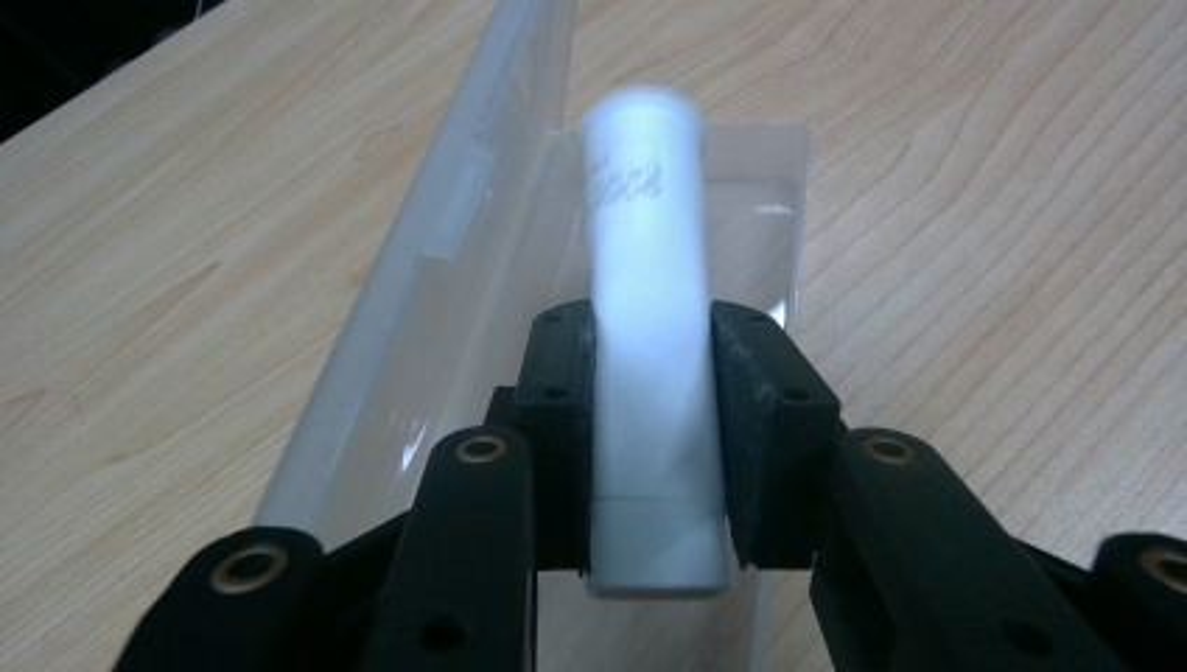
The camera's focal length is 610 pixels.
**Question:** how wide the white tube is (inches)? Leave out the unit.
**Answer:** 0.7

**Question:** How far away does the white tube sit from the point where this was shot (inches)? Leave out the unit.
**Answer:** 3.9

